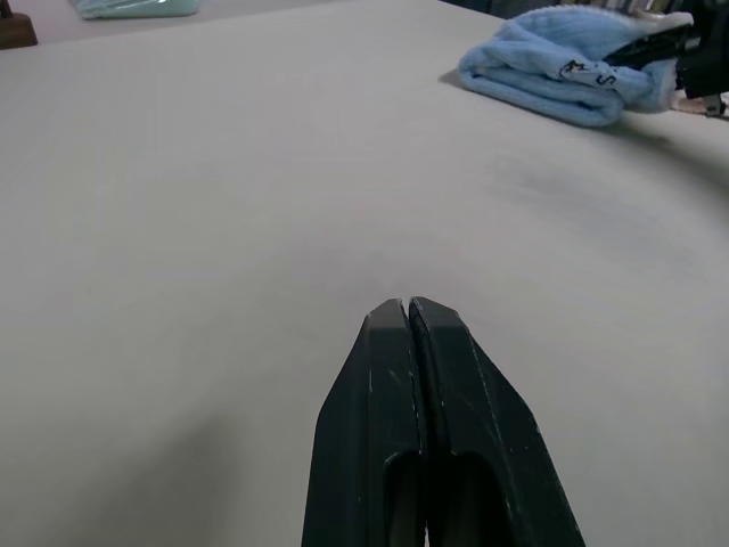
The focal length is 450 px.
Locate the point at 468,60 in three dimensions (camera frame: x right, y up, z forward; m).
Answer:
(0.095, 0.197, 0.414)

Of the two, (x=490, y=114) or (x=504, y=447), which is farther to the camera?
(x=490, y=114)

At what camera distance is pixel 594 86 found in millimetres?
370

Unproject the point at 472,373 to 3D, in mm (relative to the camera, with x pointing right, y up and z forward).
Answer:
(16, -15, 69)

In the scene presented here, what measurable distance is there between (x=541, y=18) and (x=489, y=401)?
1.536 ft

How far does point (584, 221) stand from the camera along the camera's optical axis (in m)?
0.262

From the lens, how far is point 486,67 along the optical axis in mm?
410

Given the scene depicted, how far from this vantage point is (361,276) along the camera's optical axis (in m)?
0.196

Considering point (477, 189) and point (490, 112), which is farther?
point (490, 112)

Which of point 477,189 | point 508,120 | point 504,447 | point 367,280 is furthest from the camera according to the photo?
point 508,120

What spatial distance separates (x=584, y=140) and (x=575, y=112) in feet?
0.120

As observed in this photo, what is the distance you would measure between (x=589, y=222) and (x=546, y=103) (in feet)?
0.582

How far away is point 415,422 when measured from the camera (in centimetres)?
6.0

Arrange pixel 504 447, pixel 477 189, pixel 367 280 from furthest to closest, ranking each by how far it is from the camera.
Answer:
1. pixel 477 189
2. pixel 367 280
3. pixel 504 447

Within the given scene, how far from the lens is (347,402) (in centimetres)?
6.4

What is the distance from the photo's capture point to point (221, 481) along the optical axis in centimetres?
12.2

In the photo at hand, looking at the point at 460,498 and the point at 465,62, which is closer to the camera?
the point at 460,498

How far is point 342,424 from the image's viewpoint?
0.062 meters

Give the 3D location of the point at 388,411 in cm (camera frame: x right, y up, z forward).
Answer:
(0.3, -1.9, 6.1)

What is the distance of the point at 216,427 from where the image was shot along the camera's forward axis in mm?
133

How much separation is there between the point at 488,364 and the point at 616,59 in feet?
1.318

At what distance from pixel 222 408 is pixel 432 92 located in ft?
1.145

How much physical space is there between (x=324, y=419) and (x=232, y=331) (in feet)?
0.354
